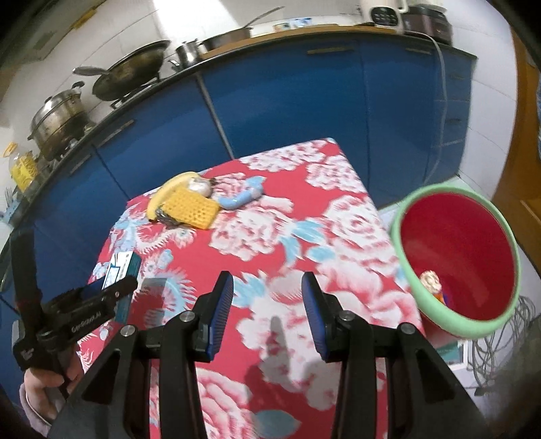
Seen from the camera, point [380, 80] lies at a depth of 0.482 metres.
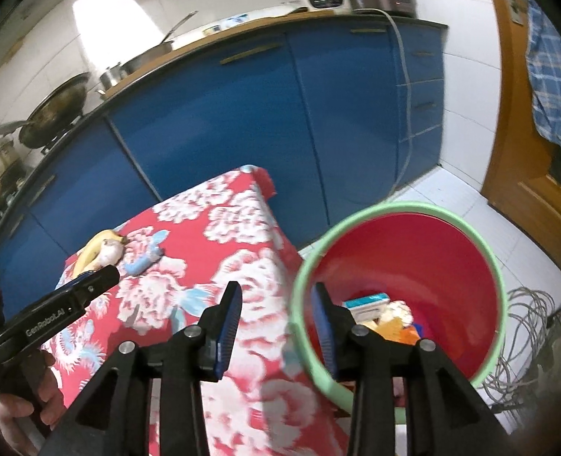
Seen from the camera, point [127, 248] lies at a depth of 0.344 metres.
